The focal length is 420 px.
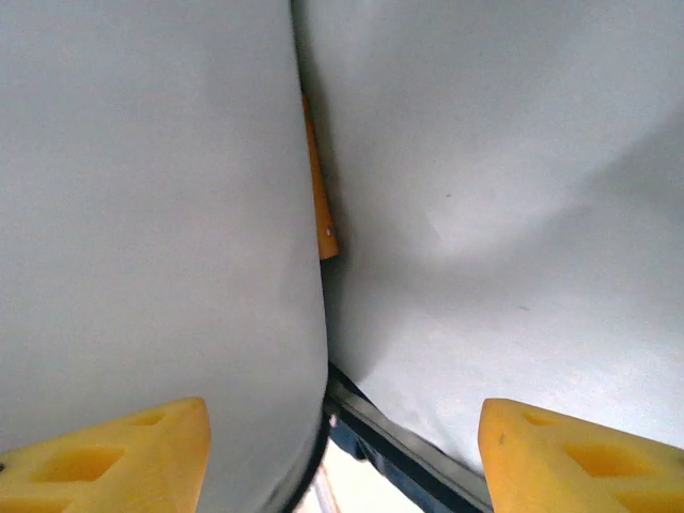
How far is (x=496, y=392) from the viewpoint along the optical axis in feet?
0.516

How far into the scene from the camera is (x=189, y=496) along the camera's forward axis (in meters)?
0.083

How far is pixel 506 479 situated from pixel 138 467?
0.215ft

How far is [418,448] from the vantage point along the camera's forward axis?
0.203 metres

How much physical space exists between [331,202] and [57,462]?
0.576 ft

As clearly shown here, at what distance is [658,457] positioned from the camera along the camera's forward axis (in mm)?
65

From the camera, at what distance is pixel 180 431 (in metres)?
0.078

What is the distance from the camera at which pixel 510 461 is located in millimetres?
78

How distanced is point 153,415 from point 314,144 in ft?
0.569

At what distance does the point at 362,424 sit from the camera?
0.759ft

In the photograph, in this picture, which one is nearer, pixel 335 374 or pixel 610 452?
pixel 610 452

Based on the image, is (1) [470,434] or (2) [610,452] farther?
(1) [470,434]

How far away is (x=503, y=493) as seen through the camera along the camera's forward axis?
0.081 metres

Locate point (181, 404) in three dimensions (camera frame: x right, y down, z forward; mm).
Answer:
(-33, 29, 85)

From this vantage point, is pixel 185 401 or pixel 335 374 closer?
pixel 185 401

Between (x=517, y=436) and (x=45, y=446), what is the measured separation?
8.1 cm

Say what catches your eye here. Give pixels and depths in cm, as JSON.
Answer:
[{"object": "thin orange strip", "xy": [322, 204], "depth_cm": 22.6}]

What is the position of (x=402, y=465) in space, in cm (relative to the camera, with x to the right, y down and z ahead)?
(2.9, 9.9, 20.2)
